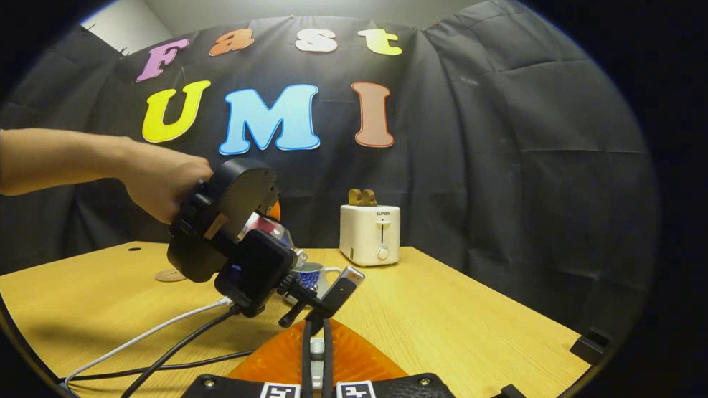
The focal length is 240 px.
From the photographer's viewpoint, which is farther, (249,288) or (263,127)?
(263,127)

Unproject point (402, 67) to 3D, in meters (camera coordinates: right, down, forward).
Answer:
(0.248, -0.675, 0.870)

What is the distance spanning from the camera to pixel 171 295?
28.0 centimetres

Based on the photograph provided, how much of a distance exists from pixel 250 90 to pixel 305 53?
311 mm

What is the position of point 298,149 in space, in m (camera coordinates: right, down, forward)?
(-0.181, -0.191, 0.738)

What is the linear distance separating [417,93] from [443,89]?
0.404 feet

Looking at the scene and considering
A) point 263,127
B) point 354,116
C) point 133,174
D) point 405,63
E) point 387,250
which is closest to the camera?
point 133,174

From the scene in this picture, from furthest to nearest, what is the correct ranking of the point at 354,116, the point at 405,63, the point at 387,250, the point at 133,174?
the point at 405,63, the point at 354,116, the point at 387,250, the point at 133,174

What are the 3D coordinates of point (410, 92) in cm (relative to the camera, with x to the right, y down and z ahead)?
(25.5, -50.9, 86.0)

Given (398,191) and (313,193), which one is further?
(398,191)

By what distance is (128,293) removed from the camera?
0.231 metres

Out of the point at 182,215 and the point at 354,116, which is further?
the point at 354,116

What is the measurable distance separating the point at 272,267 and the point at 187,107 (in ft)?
2.861

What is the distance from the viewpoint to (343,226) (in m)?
0.671

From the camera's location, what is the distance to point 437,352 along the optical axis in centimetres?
19.8

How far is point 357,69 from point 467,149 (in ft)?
1.811

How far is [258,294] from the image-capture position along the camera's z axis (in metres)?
0.153

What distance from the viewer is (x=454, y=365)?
0.167m

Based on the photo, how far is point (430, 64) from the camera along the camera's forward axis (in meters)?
0.857

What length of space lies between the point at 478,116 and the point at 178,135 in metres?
1.105

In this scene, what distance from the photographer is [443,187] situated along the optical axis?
0.801m

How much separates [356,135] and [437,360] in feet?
2.517

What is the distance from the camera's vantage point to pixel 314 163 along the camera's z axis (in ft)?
2.463
